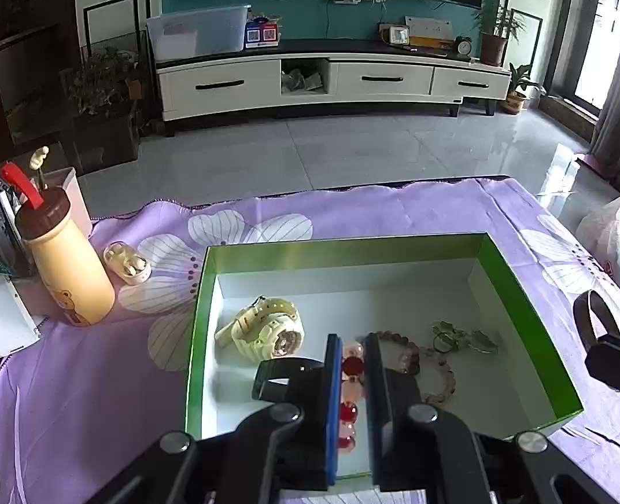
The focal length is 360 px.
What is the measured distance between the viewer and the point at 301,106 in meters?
1.78

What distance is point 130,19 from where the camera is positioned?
141.4 cm

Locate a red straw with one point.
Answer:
(23,184)

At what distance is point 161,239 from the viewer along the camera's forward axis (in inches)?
17.01

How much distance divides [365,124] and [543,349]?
5.628 ft

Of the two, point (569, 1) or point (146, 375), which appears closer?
point (146, 375)

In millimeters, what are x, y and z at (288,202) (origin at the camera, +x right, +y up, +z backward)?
(-30, 69, -491)

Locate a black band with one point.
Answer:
[281, 370]

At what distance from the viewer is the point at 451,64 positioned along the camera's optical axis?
1685 millimetres

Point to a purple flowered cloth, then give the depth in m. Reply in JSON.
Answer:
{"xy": [90, 407], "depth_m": 0.262}

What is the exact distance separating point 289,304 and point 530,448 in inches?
10.58

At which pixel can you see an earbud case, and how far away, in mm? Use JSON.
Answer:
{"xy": [128, 266], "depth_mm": 371}

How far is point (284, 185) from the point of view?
4.424 ft

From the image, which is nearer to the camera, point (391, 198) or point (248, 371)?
point (248, 371)

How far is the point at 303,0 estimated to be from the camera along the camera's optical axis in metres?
1.59

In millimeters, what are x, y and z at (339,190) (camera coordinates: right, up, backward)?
(42, 90, -515)

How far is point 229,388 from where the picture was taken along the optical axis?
287 mm

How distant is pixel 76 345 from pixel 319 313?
266 millimetres

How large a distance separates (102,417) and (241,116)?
1745 millimetres

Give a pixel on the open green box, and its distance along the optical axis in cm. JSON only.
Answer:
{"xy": [350, 246], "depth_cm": 32.6}

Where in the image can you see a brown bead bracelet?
(408, 349)

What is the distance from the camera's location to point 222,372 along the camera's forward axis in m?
0.30

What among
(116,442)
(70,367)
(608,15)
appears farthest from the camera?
(608,15)
